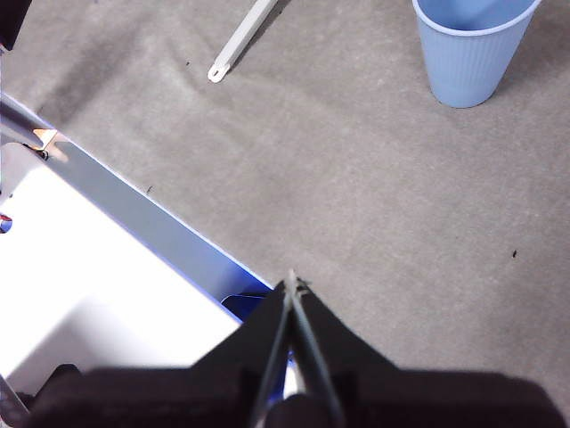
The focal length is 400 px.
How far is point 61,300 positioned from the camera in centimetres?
40.7

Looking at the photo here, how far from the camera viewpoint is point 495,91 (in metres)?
0.354

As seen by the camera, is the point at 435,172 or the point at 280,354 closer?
the point at 280,354

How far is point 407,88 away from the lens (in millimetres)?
379

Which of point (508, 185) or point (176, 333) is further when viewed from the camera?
point (176, 333)

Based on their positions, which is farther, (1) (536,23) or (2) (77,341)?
(2) (77,341)

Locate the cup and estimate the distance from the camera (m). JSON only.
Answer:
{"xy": [471, 48], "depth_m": 0.270}

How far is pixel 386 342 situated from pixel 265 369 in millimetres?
261

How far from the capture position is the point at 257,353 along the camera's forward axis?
0.085 m

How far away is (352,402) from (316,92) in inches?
14.82

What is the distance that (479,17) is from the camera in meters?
0.287

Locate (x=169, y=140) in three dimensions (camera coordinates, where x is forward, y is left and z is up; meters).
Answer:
(0.442, 0.135, 0.079)

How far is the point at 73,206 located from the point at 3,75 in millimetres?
266

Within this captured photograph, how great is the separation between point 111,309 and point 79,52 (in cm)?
34.8

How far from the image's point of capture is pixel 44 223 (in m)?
0.451

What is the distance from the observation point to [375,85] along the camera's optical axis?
0.390m

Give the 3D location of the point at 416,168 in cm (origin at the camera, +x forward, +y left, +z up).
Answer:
(35.4, -10.9, 3.9)

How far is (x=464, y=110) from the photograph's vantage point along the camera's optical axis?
35.7cm
